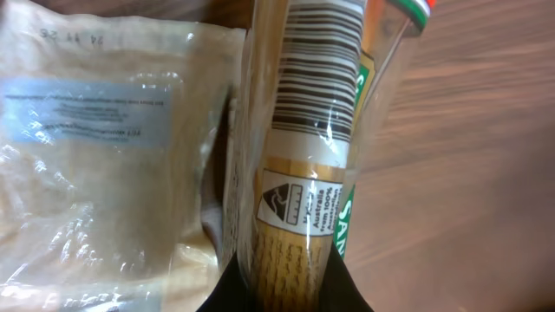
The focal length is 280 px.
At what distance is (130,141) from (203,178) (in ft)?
0.17

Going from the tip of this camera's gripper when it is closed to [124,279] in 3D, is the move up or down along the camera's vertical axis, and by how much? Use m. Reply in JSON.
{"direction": "down", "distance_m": 0.055}

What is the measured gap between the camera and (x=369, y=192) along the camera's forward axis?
0.827 feet

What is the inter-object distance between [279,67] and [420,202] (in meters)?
0.26

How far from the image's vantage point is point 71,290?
187mm

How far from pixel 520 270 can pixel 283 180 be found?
43.5 centimetres

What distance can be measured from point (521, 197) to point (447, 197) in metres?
0.10

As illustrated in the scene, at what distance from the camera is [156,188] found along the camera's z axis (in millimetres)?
191

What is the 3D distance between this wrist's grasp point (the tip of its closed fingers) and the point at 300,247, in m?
0.04

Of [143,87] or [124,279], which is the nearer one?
[143,87]

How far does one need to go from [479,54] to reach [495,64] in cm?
2.0

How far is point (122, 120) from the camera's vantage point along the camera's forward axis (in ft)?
0.57

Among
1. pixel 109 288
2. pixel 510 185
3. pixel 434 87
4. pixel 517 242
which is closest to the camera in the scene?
pixel 109 288

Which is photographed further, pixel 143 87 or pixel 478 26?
pixel 478 26

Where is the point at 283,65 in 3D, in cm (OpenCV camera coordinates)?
(0.1, -2.0, 6.1)

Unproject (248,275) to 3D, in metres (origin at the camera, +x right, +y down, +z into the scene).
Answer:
(-0.007, 0.029, 0.068)

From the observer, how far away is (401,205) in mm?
266

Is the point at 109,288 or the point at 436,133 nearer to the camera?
the point at 109,288

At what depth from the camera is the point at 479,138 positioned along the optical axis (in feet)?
0.84

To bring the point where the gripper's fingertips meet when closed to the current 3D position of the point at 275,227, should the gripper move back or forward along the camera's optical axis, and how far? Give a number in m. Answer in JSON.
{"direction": "back", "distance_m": 0.034}

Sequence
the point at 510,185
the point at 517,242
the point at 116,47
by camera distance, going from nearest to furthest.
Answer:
the point at 116,47 < the point at 510,185 < the point at 517,242

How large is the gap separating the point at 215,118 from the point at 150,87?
44 millimetres

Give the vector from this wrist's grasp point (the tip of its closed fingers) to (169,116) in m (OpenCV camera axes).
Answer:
(-0.070, -0.060, 0.088)

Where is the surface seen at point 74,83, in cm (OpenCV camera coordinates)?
(-11.7, -4.2, 16.0)

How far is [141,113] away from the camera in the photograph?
177 mm

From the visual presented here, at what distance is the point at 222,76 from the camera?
185 mm

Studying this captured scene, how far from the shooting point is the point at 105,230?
0.617 feet
